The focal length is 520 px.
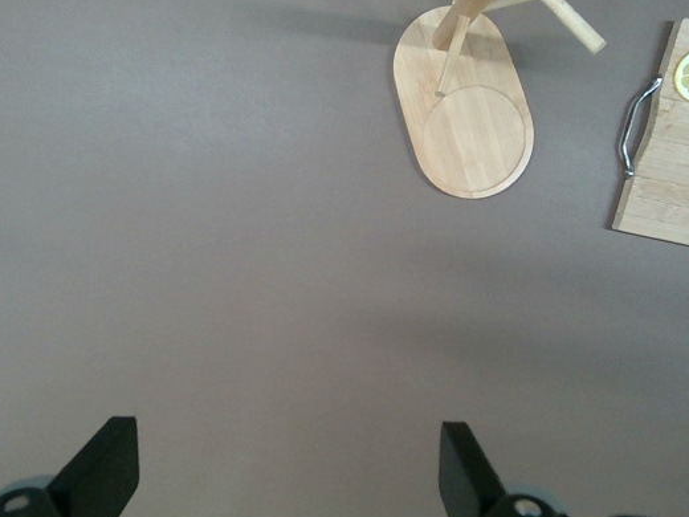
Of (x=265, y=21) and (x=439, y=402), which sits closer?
(x=265, y=21)

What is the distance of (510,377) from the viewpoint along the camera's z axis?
659 mm

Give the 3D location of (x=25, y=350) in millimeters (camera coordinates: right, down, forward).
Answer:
(-415, 120, 646)

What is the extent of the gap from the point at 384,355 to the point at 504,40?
396 mm

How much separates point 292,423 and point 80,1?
571 millimetres

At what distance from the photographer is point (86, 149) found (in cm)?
60.3

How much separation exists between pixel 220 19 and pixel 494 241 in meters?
0.415

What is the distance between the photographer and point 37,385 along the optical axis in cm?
65.5

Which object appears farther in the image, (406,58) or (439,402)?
(439,402)

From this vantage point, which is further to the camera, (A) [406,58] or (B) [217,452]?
(B) [217,452]

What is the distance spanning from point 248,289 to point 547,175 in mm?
385

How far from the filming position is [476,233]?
0.627 metres

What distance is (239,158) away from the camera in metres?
0.608

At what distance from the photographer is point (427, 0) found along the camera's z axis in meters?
0.581

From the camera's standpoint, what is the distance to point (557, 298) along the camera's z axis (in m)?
0.642

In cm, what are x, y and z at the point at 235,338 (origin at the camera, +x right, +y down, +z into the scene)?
(-13.9, 10.2, 64.7)

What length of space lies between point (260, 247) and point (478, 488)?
0.531m

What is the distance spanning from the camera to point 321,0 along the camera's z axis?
579 mm

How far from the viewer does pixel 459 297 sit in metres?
0.640

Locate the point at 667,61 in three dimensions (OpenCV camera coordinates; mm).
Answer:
(358, -219, 581)

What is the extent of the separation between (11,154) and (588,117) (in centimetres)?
69.0
